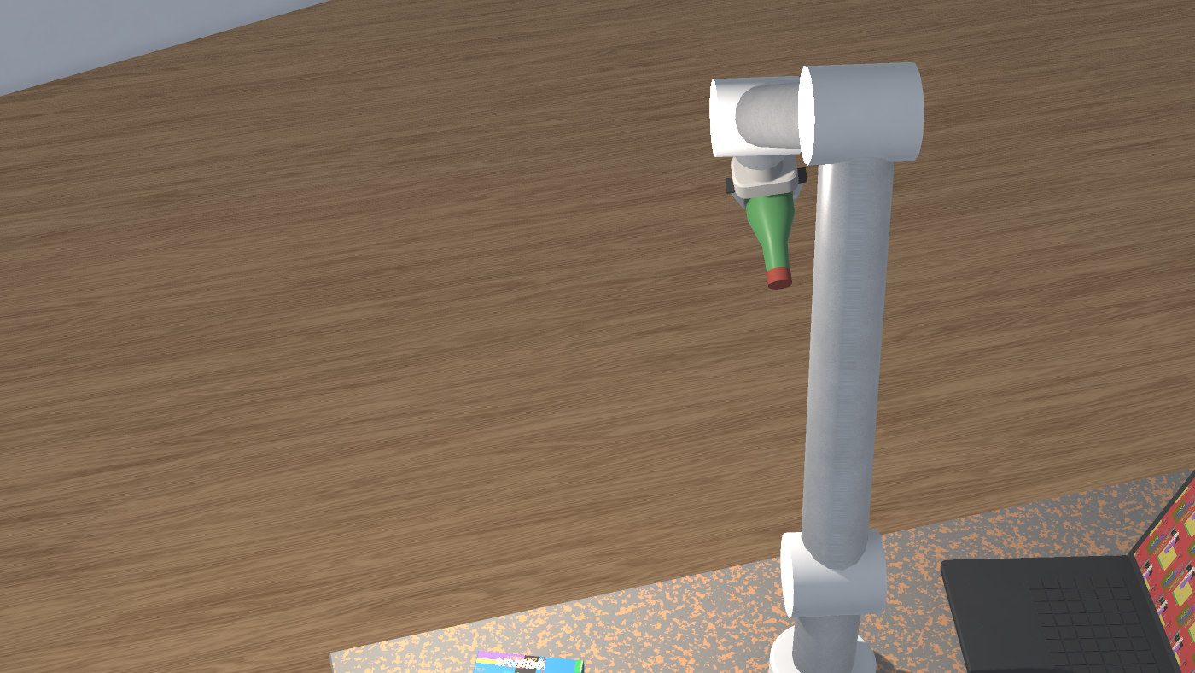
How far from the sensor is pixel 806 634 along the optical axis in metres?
1.657

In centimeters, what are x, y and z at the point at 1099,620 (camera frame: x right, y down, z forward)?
(56.8, 32.1, 178.1)

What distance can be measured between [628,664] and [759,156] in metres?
0.590

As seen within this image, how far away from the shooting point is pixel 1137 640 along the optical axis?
1.757 m

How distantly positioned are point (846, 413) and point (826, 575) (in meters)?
0.187

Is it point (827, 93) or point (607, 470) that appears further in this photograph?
point (607, 470)

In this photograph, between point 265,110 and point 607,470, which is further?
point 265,110

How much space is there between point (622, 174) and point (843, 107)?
8.991 feet

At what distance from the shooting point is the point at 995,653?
174.6cm

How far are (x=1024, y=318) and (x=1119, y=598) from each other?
1.832 metres

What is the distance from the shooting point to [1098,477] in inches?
123.82

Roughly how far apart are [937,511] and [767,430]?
396 mm

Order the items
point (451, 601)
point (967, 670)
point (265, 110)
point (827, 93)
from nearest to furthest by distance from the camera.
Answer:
point (827, 93) < point (967, 670) < point (451, 601) < point (265, 110)

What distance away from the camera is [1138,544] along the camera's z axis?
1.849 metres

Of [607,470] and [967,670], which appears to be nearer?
[967,670]

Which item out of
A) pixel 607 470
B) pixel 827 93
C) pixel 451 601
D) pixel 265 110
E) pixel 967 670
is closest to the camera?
pixel 827 93

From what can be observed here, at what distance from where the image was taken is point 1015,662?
1736 mm

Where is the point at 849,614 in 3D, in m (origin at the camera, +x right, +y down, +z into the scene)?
(0.260, 0.286, 1.622)

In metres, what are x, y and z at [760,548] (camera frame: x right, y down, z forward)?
(0.310, 0.404, 3.002)

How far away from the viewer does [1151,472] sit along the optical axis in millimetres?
3155

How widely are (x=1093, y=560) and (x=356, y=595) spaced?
1.497 m

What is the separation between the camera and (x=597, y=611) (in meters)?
1.821

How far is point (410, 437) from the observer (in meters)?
3.272
